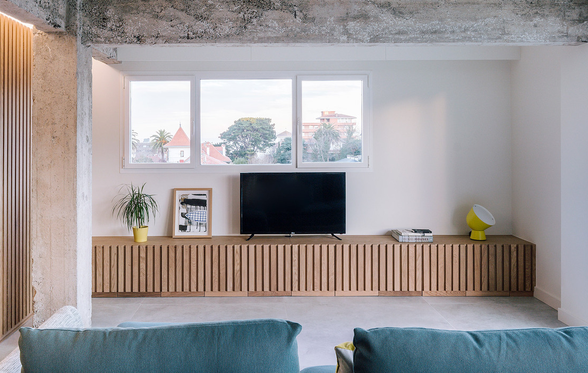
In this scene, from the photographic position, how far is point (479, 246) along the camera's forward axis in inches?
222

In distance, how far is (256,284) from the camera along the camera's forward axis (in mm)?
5405

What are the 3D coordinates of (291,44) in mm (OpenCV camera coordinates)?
(-37, -1083, 4033)

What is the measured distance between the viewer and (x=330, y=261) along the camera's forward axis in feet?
18.0

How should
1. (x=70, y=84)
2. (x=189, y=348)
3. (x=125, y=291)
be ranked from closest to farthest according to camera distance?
(x=189, y=348) → (x=70, y=84) → (x=125, y=291)

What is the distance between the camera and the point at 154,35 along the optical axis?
12.4 feet

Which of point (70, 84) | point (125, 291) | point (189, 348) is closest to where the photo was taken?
point (189, 348)

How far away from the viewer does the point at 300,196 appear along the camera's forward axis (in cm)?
576

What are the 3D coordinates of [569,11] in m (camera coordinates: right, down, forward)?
(2.04, -1.32, 4.29)

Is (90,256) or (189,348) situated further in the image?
(90,256)

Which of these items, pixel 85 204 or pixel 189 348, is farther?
pixel 85 204

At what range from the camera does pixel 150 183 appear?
18.9ft

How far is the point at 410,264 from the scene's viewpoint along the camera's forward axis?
5584 mm

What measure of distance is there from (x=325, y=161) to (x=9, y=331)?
364 centimetres

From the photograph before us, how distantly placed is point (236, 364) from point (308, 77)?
15.5 feet

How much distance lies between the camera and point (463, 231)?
616 centimetres

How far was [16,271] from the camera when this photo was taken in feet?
13.3

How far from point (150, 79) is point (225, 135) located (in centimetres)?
106

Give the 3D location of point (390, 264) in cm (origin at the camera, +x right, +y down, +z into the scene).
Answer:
(95, 79, 557)

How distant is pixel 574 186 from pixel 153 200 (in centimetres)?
397

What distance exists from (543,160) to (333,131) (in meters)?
2.06

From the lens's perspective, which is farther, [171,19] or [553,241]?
[553,241]

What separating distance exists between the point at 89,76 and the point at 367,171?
10.8 ft
